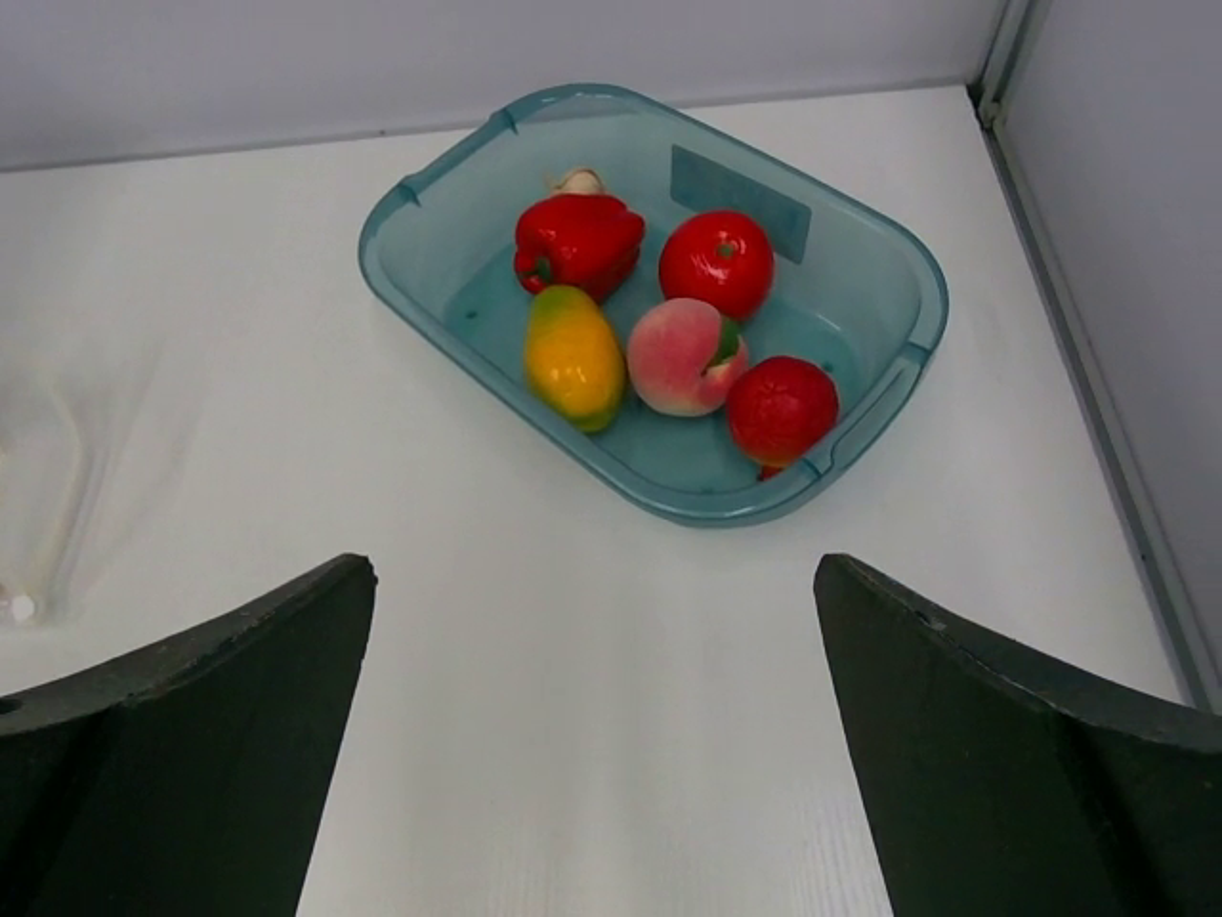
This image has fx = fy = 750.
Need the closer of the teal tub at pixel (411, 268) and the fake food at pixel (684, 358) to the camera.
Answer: The fake food
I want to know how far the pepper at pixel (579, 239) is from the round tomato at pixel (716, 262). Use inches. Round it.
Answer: 4 inches
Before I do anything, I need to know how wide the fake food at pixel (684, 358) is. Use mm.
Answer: 72 millimetres
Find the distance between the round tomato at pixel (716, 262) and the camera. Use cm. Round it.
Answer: 48 centimetres
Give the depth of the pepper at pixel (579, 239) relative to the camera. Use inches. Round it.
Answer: 20 inches
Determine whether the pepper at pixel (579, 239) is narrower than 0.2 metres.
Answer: Yes
